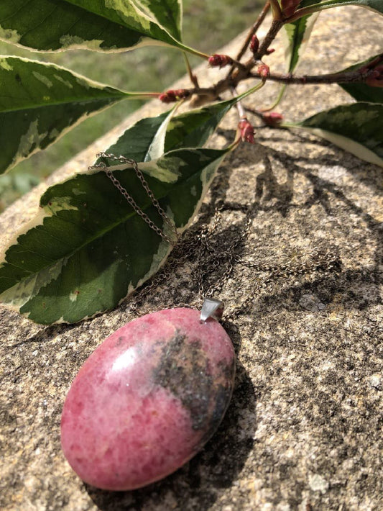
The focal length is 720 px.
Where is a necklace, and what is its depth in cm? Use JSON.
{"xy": [164, 360], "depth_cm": 15.9}
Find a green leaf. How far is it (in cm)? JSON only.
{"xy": [172, 131], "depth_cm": 19.9}
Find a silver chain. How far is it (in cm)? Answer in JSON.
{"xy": [210, 252], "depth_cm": 19.4}
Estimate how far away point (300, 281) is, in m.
0.185
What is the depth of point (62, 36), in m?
0.184
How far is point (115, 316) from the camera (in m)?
0.184
